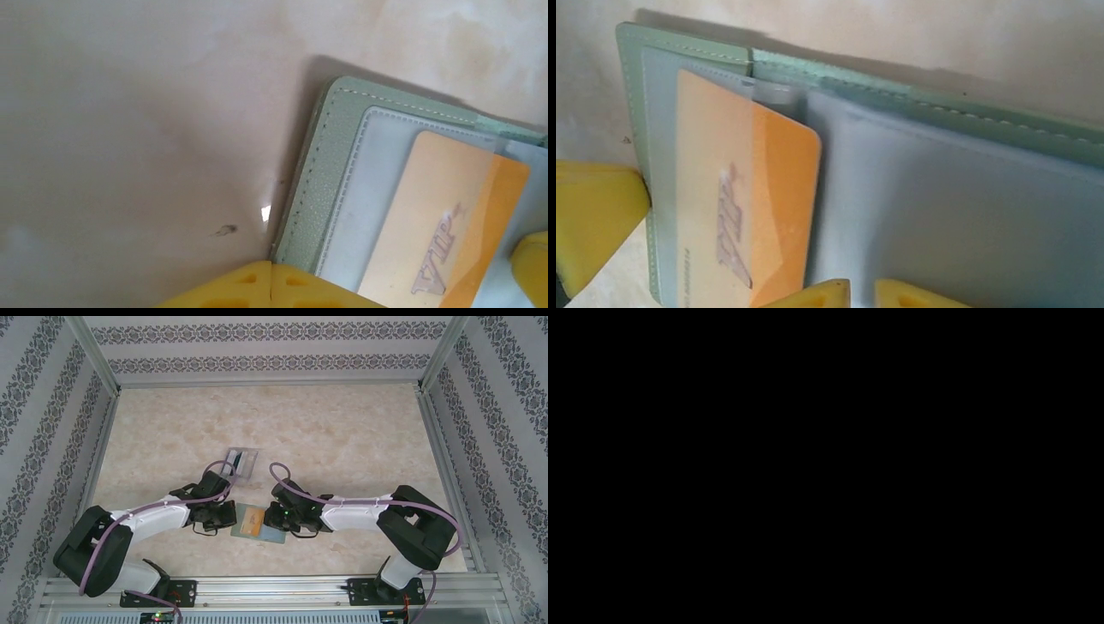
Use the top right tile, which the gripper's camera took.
Question: How far are the pincers' tips from the orange card @ column 742, row 198 (centimetres)?
Answer: about 4.0cm

Question: Measure how far the open wallet @ column 972, row 207 sits above or below the gripper's centerline in the wrist view. (Unit: centimetres)
Answer: up: 2.6cm

Question: left or right for the open wallet @ column 972, row 207
Answer: right

